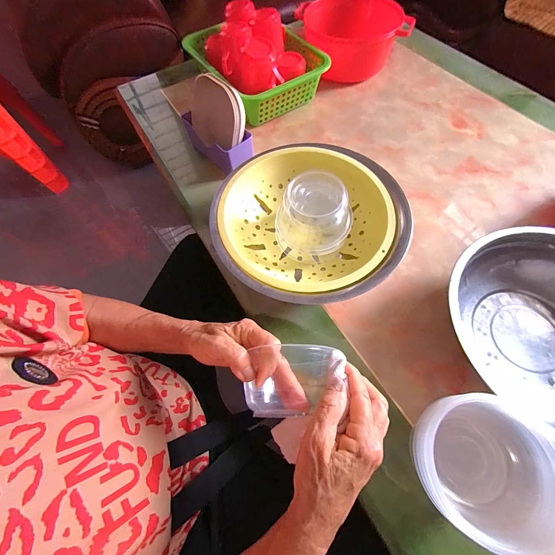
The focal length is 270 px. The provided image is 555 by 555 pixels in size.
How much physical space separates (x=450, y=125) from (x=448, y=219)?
0.250 m

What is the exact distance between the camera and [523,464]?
9.89 inches

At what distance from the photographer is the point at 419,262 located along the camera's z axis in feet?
1.393

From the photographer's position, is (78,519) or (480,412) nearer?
(78,519)

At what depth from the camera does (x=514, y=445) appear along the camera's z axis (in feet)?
0.860

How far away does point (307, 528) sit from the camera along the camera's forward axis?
195mm

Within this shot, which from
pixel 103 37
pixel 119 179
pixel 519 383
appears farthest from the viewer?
pixel 119 179

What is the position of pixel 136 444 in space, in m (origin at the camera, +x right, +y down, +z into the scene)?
(-0.145, 0.171, 0.274)

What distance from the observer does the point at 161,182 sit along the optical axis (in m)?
1.322

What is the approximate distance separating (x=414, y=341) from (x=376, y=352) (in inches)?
2.20

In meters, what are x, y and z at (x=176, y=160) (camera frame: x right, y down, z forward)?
(-0.312, -0.361, 0.824)

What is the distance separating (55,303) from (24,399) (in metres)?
0.126

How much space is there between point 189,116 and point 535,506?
732 millimetres

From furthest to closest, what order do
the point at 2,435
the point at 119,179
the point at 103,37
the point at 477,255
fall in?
the point at 119,179 > the point at 103,37 > the point at 477,255 > the point at 2,435

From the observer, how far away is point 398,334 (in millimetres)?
377

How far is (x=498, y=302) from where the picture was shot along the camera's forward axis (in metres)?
0.392

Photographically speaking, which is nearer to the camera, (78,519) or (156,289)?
(78,519)

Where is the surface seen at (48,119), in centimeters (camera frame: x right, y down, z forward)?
(-108.5, -75.0, 125.9)

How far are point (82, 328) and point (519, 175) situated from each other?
2.443ft

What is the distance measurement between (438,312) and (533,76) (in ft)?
3.594

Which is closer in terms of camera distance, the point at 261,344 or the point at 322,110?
the point at 261,344

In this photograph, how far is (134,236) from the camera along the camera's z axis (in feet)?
4.943

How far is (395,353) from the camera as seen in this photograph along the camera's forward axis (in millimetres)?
366
